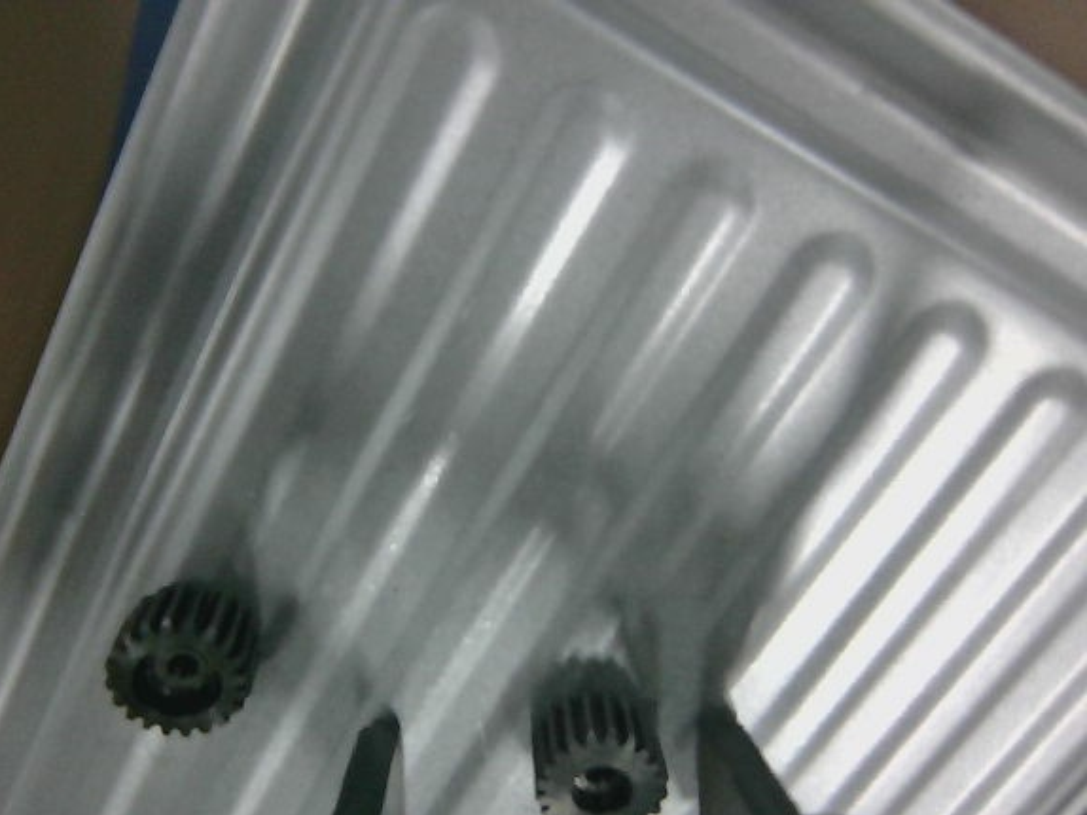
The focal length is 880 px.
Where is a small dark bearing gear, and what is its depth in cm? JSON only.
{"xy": [184, 654], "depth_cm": 13.7}
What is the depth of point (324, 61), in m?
0.117
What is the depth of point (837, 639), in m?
0.145
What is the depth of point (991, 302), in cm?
12.7
